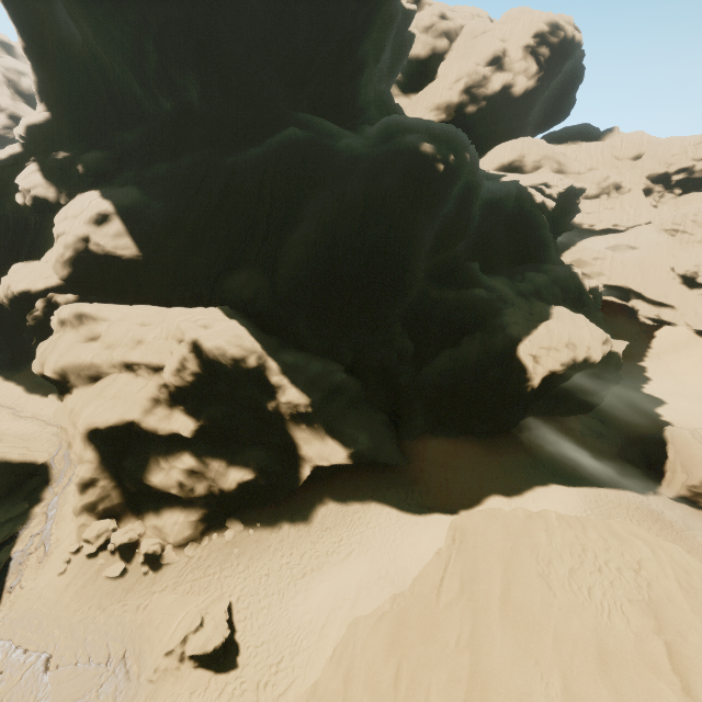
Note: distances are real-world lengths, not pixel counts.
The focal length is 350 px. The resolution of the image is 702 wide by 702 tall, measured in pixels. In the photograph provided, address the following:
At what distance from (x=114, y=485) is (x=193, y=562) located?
674cm

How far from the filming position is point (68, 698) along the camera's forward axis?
49.7ft

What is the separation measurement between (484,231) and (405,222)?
16463mm

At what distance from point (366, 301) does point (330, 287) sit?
12.3ft

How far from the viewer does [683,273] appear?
51938mm

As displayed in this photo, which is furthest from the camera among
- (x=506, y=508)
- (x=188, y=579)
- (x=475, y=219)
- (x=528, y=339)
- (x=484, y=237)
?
(x=484, y=237)

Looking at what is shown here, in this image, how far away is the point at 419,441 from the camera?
31.2 metres

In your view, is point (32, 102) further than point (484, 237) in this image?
Yes

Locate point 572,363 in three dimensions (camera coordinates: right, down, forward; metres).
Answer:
(17.67, 1.01, 28.06)

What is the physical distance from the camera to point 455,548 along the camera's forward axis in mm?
13195

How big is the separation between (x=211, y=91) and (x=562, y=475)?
48.1m

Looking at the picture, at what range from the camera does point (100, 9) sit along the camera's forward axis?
2962 cm

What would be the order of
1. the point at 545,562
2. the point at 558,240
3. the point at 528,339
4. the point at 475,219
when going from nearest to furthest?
the point at 545,562 < the point at 528,339 < the point at 475,219 < the point at 558,240

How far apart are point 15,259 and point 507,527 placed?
4887 cm

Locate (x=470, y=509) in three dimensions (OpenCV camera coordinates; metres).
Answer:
(8.86, 11.80, 26.12)

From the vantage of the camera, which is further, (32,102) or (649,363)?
(32,102)

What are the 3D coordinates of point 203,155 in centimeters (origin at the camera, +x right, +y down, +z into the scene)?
(-1507, -1999, 3584)

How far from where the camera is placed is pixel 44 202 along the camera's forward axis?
1334 inches

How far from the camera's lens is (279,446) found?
85.3 ft

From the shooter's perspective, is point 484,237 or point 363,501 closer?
point 363,501

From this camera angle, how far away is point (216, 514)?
22859mm

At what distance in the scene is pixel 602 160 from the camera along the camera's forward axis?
250 feet

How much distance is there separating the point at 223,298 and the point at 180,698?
27.7 m
